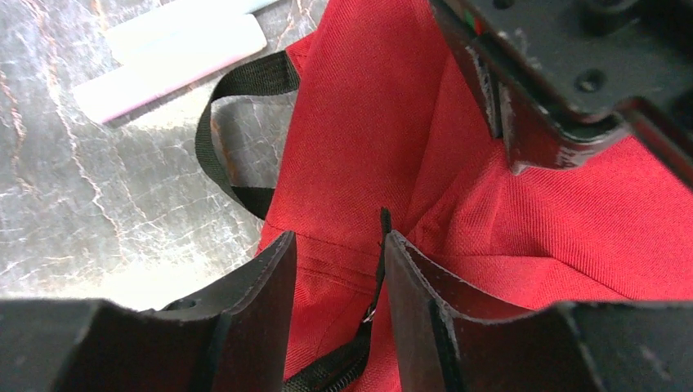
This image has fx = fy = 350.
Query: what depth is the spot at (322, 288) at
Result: The depth is 18 centimetres.
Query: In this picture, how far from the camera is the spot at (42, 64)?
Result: Approximately 21 centimetres.
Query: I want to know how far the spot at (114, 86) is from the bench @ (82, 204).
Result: Close to 8 centimetres.
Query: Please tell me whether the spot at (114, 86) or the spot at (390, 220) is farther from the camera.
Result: The spot at (114, 86), by depth.
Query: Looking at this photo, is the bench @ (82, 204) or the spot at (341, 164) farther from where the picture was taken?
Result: The bench @ (82, 204).
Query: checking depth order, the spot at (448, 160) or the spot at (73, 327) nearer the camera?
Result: The spot at (73, 327) is closest.
